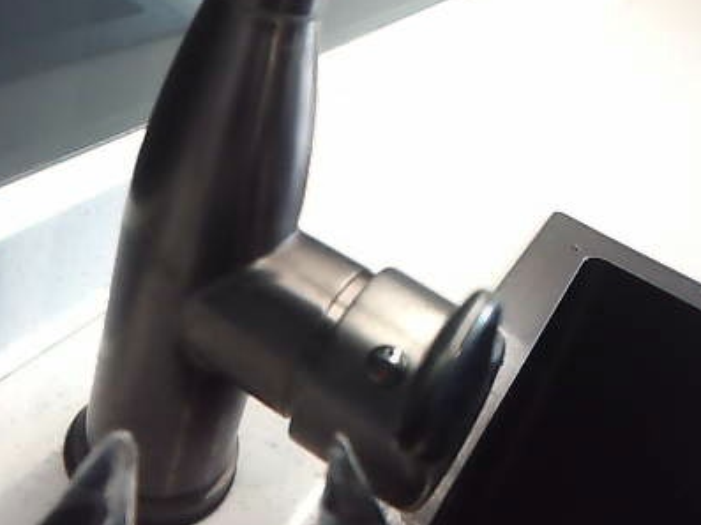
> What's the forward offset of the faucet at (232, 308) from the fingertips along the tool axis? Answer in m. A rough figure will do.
Roughly 0.07 metres.
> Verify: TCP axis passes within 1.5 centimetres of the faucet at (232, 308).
No.
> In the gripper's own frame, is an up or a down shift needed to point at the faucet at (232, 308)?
Down.
